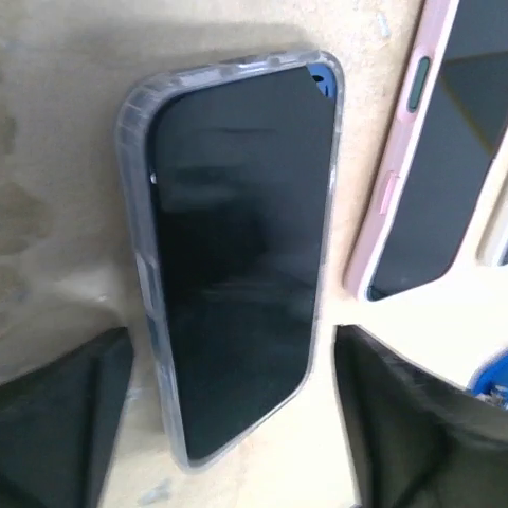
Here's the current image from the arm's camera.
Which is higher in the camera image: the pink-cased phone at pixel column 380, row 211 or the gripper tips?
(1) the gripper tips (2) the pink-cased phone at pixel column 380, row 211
2
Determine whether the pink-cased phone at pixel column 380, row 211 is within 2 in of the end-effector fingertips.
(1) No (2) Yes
1
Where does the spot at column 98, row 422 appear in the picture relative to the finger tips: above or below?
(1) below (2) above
1
